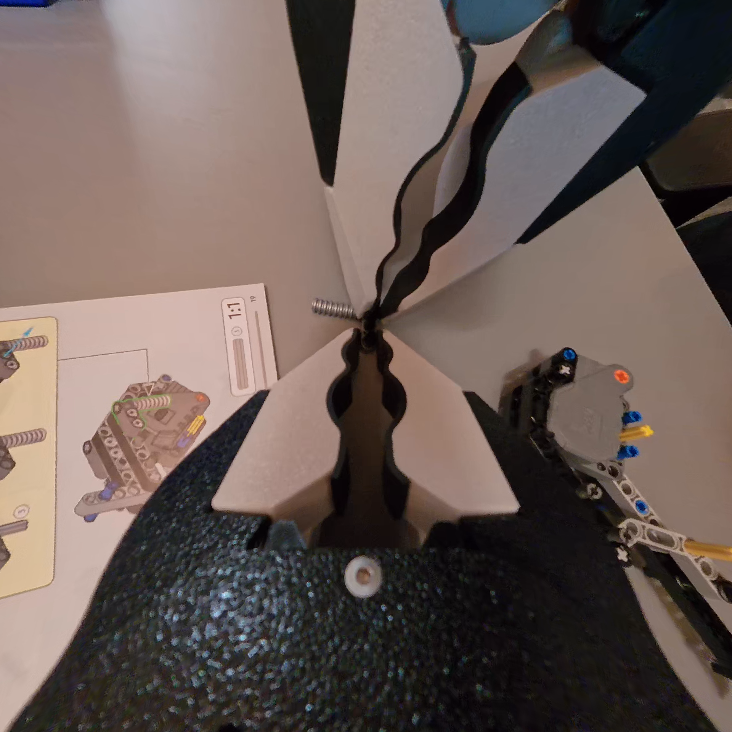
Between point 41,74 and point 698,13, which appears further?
point 41,74

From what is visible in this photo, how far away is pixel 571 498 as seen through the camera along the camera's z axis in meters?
0.066

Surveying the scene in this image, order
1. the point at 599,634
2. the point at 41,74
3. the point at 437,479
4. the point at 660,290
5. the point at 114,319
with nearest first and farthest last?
the point at 599,634, the point at 437,479, the point at 114,319, the point at 41,74, the point at 660,290

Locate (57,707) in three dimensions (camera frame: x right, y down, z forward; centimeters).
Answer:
(-4.1, 4.5, 4.1)

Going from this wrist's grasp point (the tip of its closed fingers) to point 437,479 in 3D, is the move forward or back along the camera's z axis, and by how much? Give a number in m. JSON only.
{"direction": "back", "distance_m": 0.083}

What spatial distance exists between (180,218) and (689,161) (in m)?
0.460

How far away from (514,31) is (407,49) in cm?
3.5

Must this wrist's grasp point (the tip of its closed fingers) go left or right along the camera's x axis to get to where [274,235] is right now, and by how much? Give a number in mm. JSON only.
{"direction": "left", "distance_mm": 47}

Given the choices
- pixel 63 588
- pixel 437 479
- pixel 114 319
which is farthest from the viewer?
pixel 114 319

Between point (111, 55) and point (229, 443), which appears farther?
point (111, 55)

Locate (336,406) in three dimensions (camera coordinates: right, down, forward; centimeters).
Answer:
(-1.0, 1.3, 10.2)

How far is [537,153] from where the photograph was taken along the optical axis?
0.076m

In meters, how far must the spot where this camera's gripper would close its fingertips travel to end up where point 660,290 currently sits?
0.201

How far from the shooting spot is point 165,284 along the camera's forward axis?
0.467ft

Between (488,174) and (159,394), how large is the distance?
143mm

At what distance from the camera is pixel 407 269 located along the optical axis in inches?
4.79

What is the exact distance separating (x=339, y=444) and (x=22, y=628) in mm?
130

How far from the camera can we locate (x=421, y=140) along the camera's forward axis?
2.92 inches

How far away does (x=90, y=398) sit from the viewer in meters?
0.124

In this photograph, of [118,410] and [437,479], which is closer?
[437,479]

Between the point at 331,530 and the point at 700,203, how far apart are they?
0.551 metres

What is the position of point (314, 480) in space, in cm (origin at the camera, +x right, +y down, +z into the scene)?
(-1.2, 2.6, 6.9)

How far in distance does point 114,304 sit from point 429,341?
0.147 meters

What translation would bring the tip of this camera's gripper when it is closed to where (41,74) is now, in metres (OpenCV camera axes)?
(-0.166, -0.135, 0.005)

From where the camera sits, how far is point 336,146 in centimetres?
7.7

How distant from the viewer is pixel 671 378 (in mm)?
183

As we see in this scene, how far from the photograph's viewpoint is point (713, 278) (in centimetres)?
21.3
